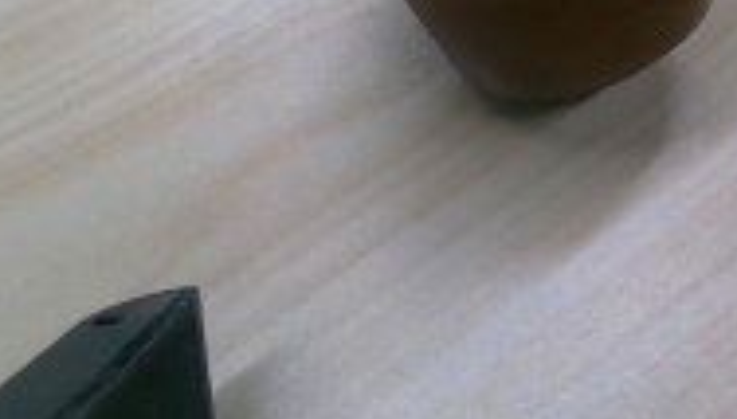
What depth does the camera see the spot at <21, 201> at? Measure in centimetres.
13.0 cm.
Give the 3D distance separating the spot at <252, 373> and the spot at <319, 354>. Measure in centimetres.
0.9 cm.
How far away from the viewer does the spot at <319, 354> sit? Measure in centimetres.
11.1 cm.
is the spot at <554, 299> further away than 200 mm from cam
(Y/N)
N.
